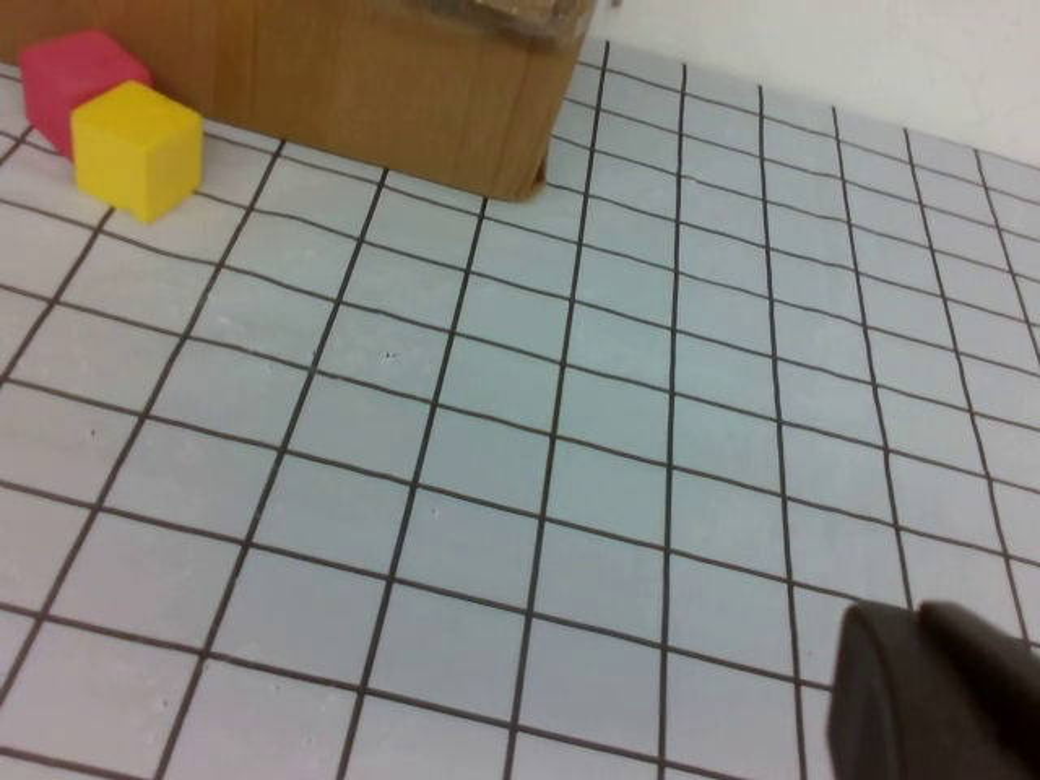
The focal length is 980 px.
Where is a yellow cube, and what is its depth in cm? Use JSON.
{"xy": [135, 138], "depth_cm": 36.8}
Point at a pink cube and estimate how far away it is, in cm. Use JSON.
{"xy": [67, 72], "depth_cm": 37.8}
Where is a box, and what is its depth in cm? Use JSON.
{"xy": [446, 101], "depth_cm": 41.7}
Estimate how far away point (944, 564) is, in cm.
39.0
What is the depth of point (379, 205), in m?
0.43
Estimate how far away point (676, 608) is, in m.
0.35
